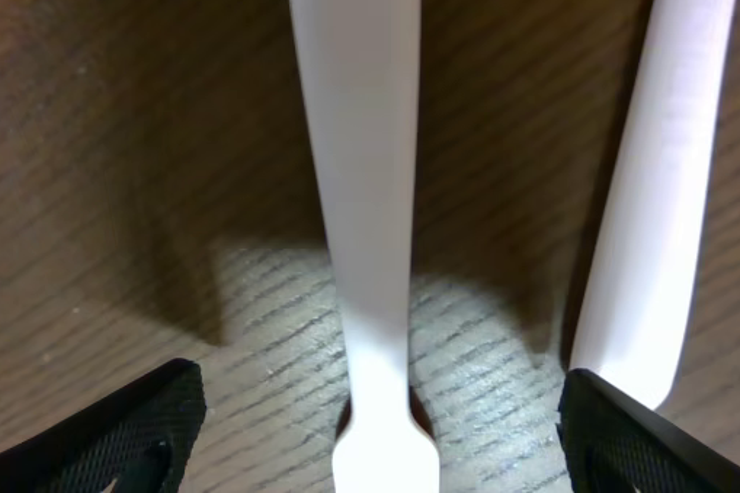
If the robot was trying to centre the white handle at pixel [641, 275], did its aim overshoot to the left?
yes

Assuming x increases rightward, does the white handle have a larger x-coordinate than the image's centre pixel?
yes

